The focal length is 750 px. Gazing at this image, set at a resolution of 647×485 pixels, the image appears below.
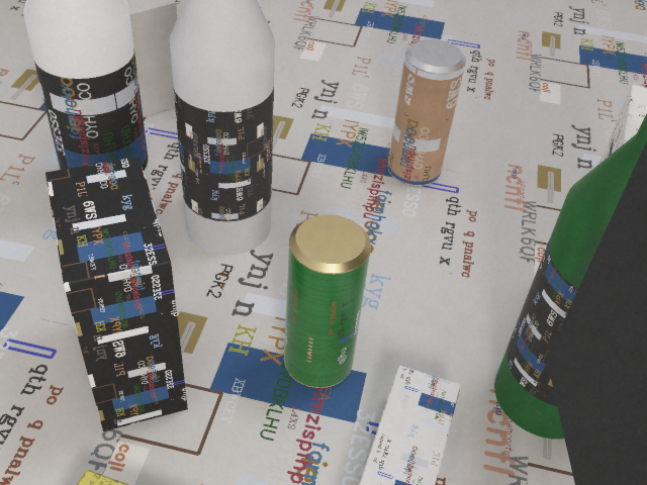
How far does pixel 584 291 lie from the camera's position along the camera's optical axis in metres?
0.418

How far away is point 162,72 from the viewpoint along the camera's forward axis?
2.489 ft

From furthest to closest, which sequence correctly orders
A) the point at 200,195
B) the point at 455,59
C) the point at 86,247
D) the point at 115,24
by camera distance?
the point at 455,59
the point at 200,195
the point at 115,24
the point at 86,247

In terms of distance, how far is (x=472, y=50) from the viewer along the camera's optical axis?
92.2cm

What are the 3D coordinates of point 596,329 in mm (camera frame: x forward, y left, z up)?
(398, -144, -46)

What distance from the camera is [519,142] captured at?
2.605ft

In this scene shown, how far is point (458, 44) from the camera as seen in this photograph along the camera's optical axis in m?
0.928

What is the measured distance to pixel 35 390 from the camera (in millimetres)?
545

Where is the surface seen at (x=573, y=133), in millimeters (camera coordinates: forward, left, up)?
(812, -270, 117)

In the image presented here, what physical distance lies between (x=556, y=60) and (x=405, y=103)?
1.105 ft

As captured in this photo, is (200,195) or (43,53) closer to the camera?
(43,53)

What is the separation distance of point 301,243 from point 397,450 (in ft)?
0.484

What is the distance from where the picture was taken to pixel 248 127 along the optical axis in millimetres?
563

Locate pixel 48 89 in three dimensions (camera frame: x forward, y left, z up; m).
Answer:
(0.580, 0.212, 0.118)

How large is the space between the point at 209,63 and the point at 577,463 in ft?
1.130

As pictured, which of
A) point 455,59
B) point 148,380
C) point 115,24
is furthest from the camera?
point 455,59

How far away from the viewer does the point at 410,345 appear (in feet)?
1.956

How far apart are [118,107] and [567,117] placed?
493 millimetres

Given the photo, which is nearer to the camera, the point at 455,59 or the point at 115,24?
the point at 115,24

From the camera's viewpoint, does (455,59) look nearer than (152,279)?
No

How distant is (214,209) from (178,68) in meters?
0.126

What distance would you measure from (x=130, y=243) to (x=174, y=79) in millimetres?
164

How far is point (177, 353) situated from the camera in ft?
1.614
